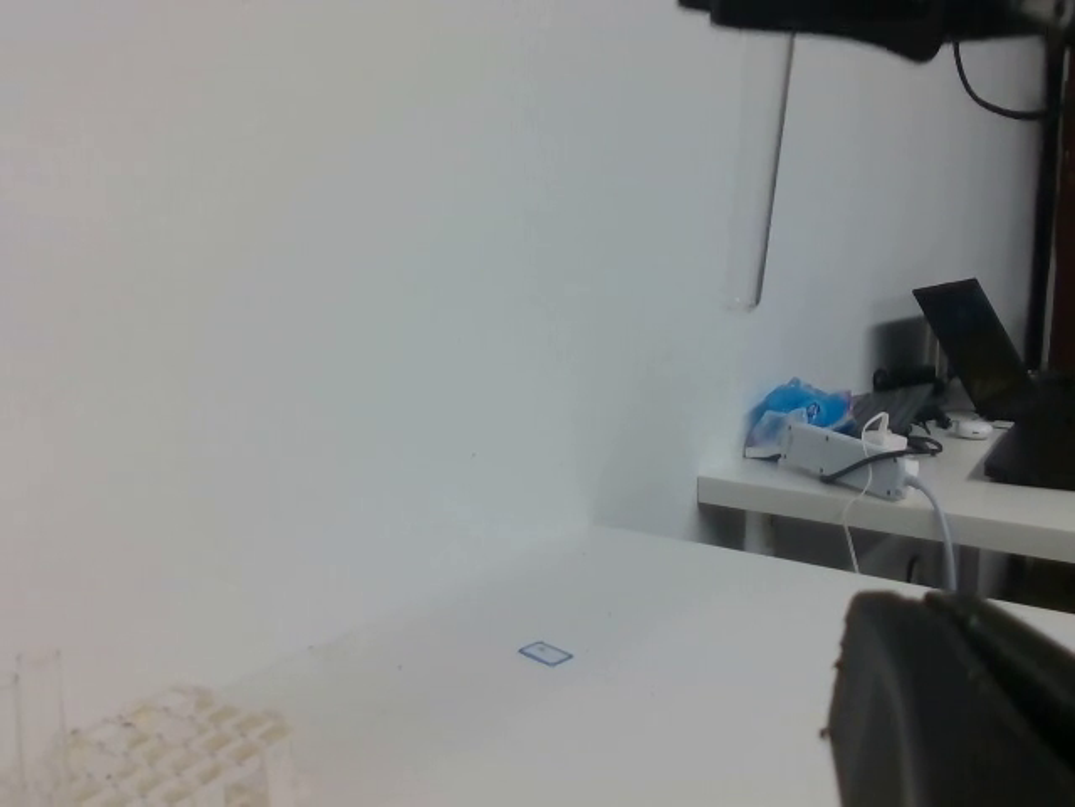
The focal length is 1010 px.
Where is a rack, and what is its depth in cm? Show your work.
Location: (170, 740)
Edge pixels: (52, 746), (289, 746)
Size in the image = 289 - 52 = 237 px
Actual size: about 8.2 cm
Distance = focal length * actual size / size in the image = 1010 * 8.2 / 237 = 34.9 cm
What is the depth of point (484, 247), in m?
0.616
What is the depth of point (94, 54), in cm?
43.3
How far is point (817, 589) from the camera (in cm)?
66.5
